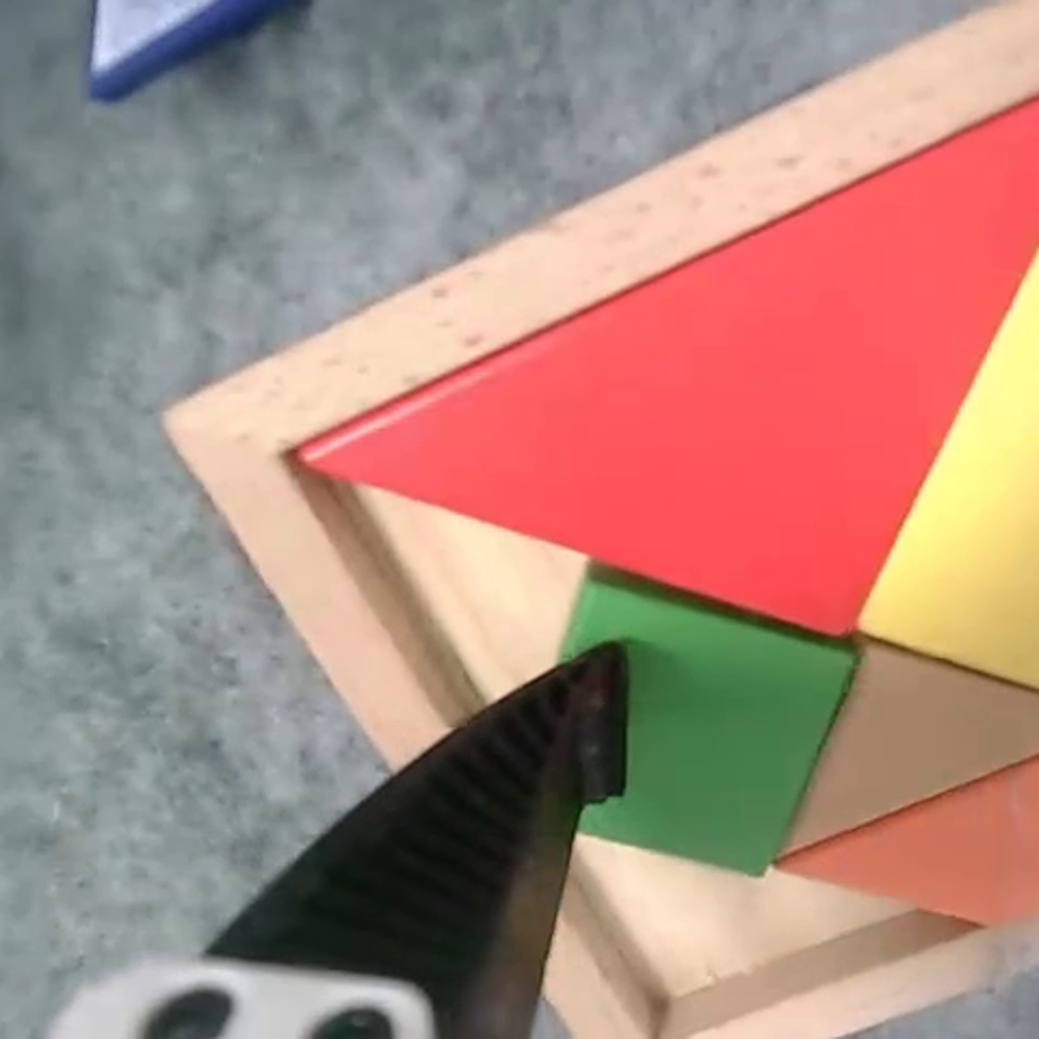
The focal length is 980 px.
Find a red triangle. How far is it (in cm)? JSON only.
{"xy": [726, 431], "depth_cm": 11.3}
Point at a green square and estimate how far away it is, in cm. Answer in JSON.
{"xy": [734, 691], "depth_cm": 12.6}
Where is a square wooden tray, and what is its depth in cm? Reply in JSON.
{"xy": [427, 611], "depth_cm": 12.6}
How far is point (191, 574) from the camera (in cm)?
12.5
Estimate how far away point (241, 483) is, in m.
0.114
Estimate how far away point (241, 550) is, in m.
0.124
